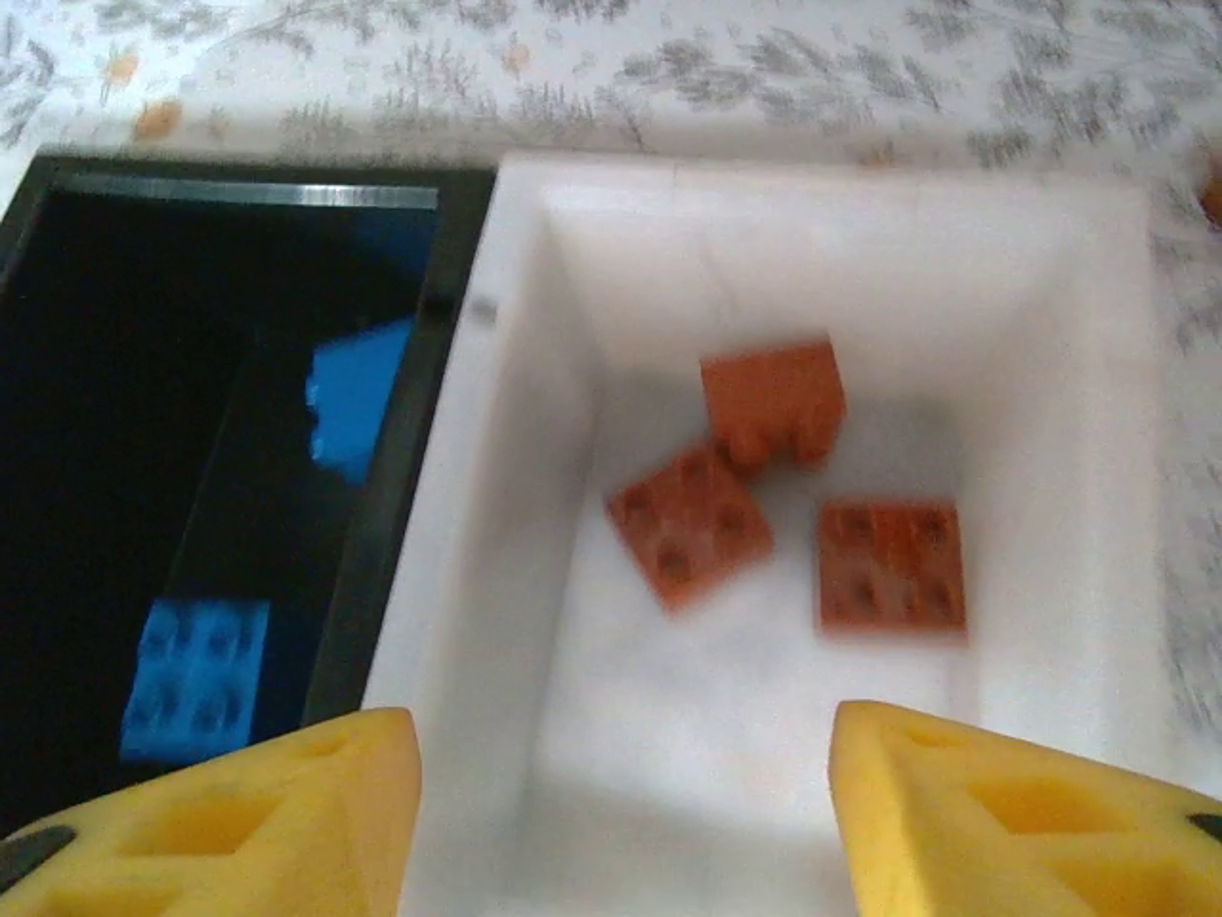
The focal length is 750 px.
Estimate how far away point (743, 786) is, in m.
0.180
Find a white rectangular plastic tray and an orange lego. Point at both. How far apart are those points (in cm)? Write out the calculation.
White rectangular plastic tray: pixel (625, 759), depth: about 18.6 cm
Orange lego: pixel (690, 520), depth: about 17.9 cm
Offset in the image plane: about 6.2 cm
Depth offset = 18.6 - 17.9 = 0.7 cm
Distance = sqrt(offset in the image plane^2 + depth offset^2) = sqrt(6.2^2 + 0.7^2) = 6.2 cm
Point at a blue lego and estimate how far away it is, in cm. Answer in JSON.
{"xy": [188, 715], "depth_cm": 16.7}
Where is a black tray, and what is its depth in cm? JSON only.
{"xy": [172, 291], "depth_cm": 20.4}
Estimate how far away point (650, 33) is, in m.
0.260
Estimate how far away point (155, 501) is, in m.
0.214
